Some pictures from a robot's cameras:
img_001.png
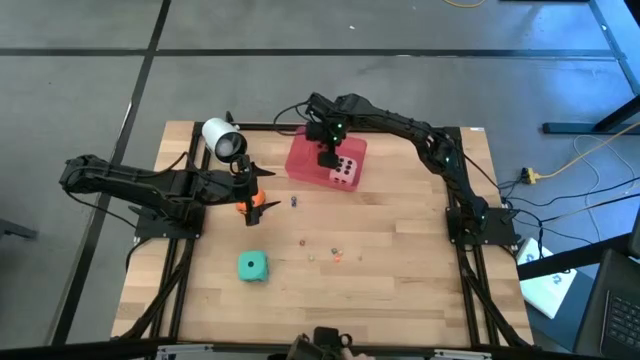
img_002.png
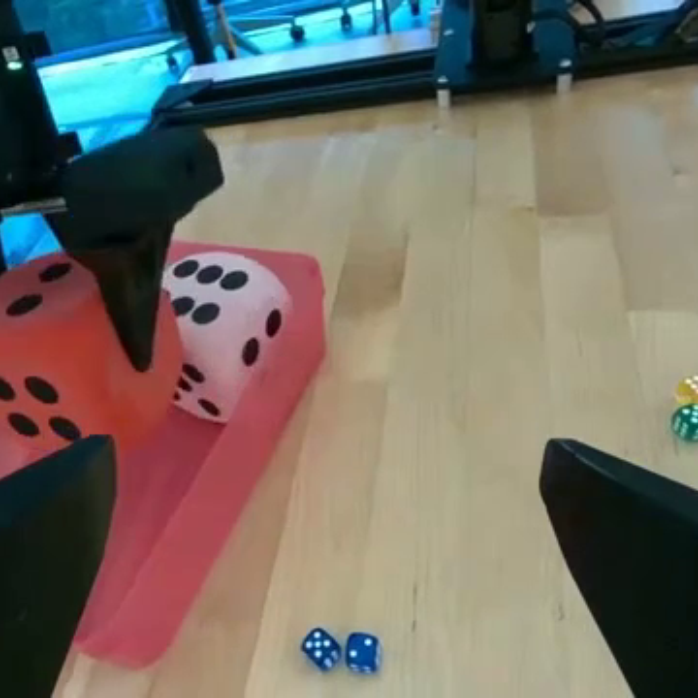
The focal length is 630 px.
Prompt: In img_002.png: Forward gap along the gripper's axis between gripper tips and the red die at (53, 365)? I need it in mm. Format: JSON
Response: {"value_mm": 141}

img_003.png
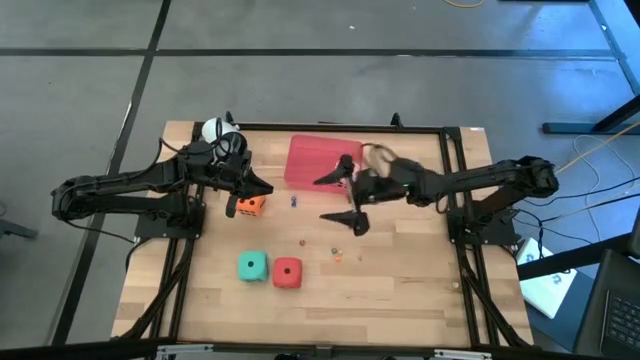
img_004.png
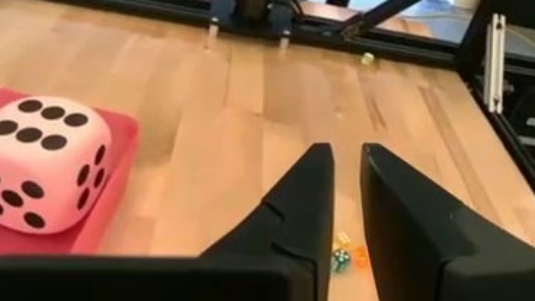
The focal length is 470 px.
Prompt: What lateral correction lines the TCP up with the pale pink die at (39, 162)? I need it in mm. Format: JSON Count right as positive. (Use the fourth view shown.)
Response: {"right_mm": -191}

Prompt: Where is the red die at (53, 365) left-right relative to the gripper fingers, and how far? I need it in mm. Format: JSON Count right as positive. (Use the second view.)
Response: {"right_mm": -97}

